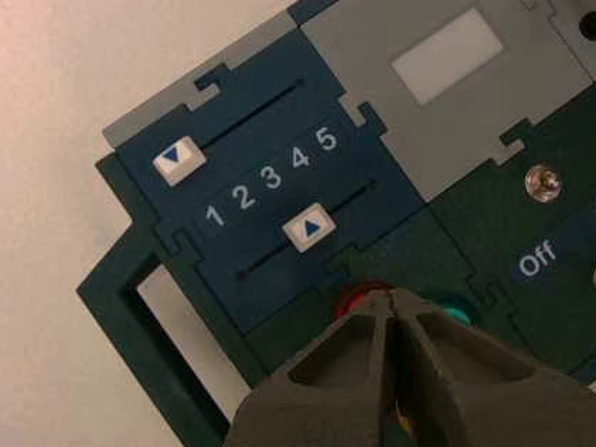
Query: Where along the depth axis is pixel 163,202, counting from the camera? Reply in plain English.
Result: It's roughly 271 millimetres from the lens.
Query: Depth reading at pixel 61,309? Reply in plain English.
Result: Maybe 353 millimetres.
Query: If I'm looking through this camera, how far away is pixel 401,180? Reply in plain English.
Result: Pixel 401,180 sits about 272 millimetres away.
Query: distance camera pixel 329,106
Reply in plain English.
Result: About 274 millimetres.
